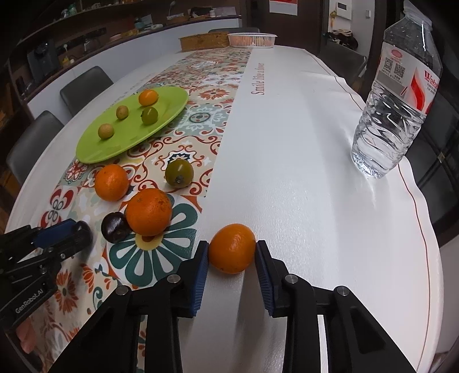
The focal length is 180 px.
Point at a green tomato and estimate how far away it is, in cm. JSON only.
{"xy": [179, 175], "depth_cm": 15.0}
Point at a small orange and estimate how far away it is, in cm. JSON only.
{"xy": [231, 248], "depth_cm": 10.4}
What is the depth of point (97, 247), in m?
0.135
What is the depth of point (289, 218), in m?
0.144
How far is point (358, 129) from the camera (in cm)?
15.4
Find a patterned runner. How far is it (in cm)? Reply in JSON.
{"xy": [211, 74], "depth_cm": 36.5}
